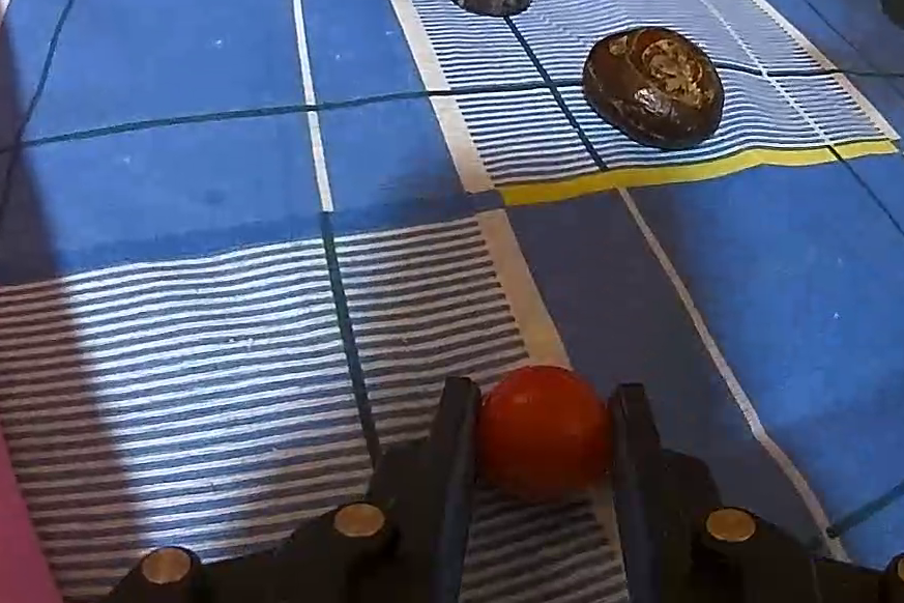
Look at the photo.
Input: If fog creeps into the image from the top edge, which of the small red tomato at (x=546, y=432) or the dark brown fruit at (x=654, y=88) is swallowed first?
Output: the dark brown fruit
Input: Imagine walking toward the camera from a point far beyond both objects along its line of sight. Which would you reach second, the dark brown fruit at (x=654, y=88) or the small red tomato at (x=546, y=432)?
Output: the small red tomato
